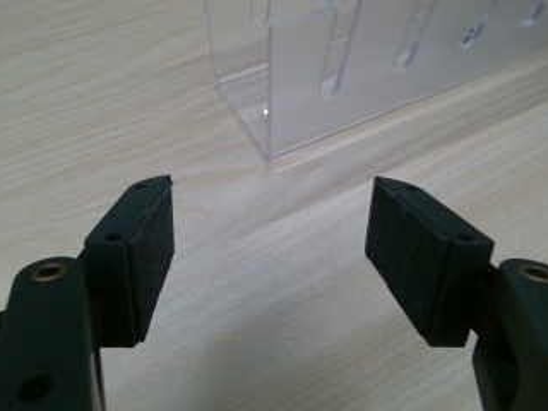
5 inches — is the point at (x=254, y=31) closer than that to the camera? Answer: no
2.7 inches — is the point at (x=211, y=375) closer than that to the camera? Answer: no
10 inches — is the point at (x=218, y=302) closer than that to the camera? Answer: yes
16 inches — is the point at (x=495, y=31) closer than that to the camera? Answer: yes
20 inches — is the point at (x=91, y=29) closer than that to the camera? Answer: yes
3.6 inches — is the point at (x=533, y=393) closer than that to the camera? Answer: yes
